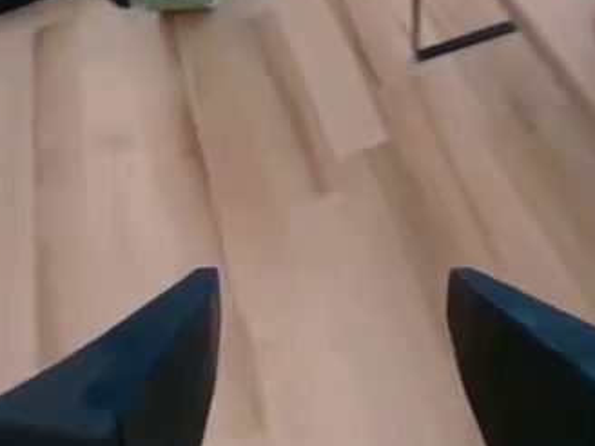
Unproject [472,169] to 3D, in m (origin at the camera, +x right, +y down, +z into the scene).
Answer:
(0.118, -0.036, 0.400)

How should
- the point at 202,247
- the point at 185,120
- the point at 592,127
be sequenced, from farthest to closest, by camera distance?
1. the point at 185,120
2. the point at 202,247
3. the point at 592,127

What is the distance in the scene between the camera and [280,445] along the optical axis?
13.22 inches

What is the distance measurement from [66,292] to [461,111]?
0.31 metres

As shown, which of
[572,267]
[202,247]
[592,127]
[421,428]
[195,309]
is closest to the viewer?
[195,309]

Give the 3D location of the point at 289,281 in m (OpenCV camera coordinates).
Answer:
(-0.005, 0.038, 0.383)

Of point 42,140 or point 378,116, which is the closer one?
point 378,116

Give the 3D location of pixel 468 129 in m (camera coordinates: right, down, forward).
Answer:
(0.121, -0.066, 0.417)

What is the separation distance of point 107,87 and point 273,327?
26.9cm

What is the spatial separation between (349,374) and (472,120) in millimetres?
200

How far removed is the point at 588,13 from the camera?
0.841 ft

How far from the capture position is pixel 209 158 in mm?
445

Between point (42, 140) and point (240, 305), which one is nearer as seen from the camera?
point (240, 305)

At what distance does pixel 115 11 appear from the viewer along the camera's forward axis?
552 mm

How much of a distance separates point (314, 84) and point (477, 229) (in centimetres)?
17.4

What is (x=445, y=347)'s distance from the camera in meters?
0.35

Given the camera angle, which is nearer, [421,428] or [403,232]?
[421,428]

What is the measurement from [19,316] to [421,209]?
0.931 feet

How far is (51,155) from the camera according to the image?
0.47 m

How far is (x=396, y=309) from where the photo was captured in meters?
0.36

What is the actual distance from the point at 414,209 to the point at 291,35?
19.9 centimetres

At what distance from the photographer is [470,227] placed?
1.247 ft

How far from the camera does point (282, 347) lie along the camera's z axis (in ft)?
1.19
